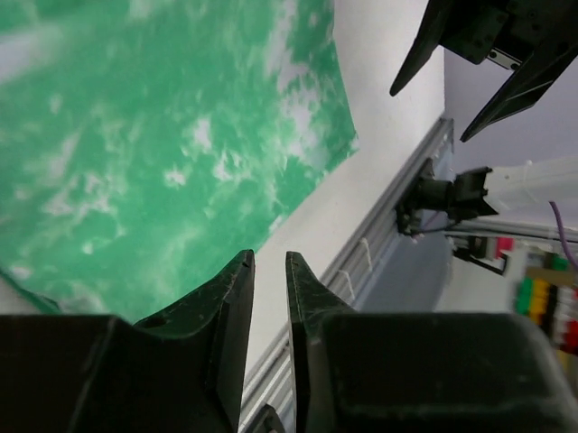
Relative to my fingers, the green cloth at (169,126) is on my left.
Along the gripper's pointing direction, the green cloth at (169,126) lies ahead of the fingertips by 88 millimetres.
